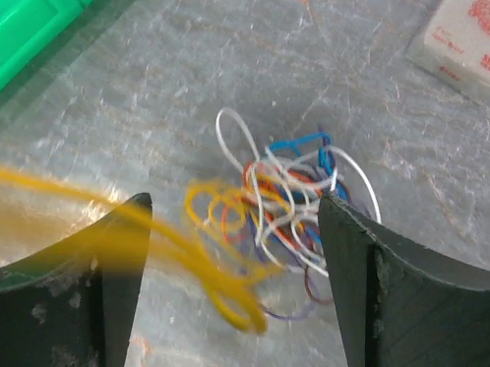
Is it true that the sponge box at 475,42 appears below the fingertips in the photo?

No.

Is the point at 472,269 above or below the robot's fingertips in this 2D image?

Below.

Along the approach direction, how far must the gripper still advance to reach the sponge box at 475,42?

5.7 in.

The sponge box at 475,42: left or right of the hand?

Right.

